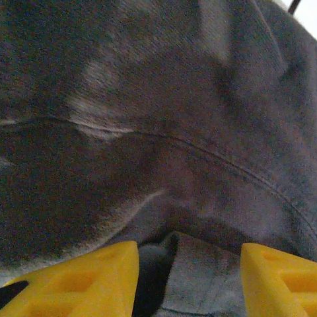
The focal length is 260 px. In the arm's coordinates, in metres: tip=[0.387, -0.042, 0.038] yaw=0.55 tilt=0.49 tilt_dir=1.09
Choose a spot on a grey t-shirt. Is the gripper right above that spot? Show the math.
Grey t-shirt: pixel (174, 132)
Spot straight below the gripper: (178, 241)
Error right in the picture ≈ 0.000 m
Error up in the picture ≈ 0.042 m
Picture right, in the arm's axes = (cos(yaw), sin(yaw)) = (cos(0.55), sin(0.55)) = (0.853, 0.523)
Picture up, in the arm's axes = (-sin(yaw), cos(yaw)) = (-0.523, 0.853)
Move = error right * picture right + error up * picture up = 0.000 * (0.853, 0.523) + 0.042 * (-0.523, 0.853) = (-0.022, 0.036) m
Target = tip + move = (0.387, -0.042) + (-0.022, 0.036) = (0.365, -0.006) m
Distance to move = sqrt((-0.022)^2 + 0.036^2) = 0.042 m
Lined up (within 0.02 m)? 0.042 >= 0.02, so no
